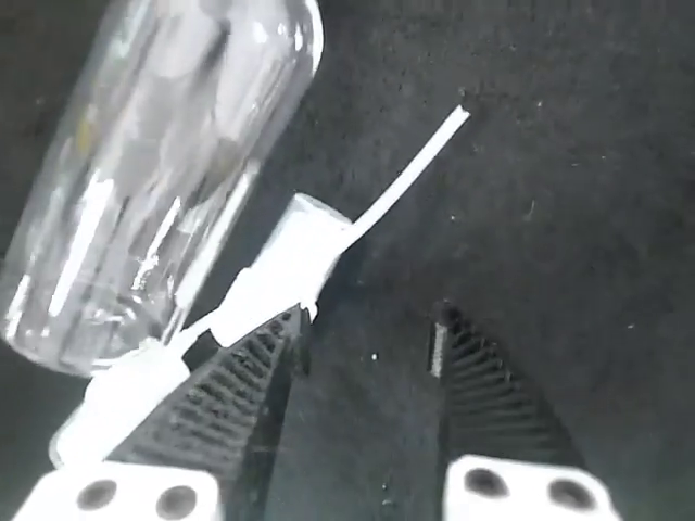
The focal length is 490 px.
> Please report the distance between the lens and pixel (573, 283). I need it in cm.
Depth: 13.0 centimetres.
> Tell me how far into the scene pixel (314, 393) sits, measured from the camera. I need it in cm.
About 14.5 centimetres from the camera.
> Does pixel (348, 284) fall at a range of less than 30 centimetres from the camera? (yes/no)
Yes
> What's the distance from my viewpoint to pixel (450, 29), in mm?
That's 119 millimetres.
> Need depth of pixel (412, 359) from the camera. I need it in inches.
Roughly 5.5 inches.
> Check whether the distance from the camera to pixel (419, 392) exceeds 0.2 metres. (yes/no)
No
